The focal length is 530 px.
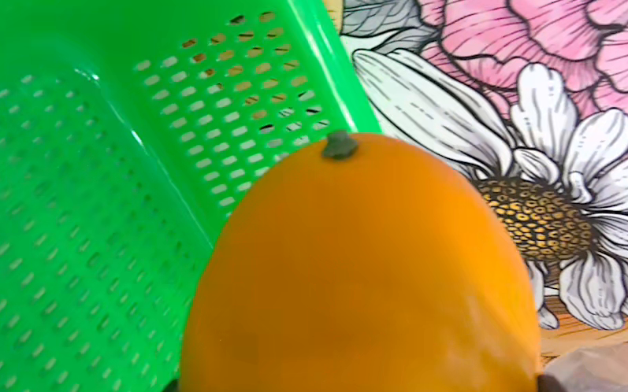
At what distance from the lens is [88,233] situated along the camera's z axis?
0.22 meters

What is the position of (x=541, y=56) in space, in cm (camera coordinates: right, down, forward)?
(11.2, -6.4, 24.4)

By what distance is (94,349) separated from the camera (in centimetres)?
22.2

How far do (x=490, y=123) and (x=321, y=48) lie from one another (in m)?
0.13

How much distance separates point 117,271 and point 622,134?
258 mm

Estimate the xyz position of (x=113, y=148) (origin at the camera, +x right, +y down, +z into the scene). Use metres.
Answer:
(-0.083, -0.021, 0.234)

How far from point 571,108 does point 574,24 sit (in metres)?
0.05

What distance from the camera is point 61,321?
212 mm

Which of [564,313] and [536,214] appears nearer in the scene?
[536,214]

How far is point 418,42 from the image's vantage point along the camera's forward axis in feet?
0.83

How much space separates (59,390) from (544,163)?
10.13 inches

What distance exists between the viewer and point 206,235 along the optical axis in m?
0.27

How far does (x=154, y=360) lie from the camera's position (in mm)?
243

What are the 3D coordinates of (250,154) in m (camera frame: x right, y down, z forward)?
(-0.028, -0.019, 0.246)

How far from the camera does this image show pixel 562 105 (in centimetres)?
26.5

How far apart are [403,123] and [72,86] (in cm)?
17.0

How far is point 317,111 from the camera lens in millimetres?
224

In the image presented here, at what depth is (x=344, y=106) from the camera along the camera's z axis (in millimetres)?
220

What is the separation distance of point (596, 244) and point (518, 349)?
32.6cm
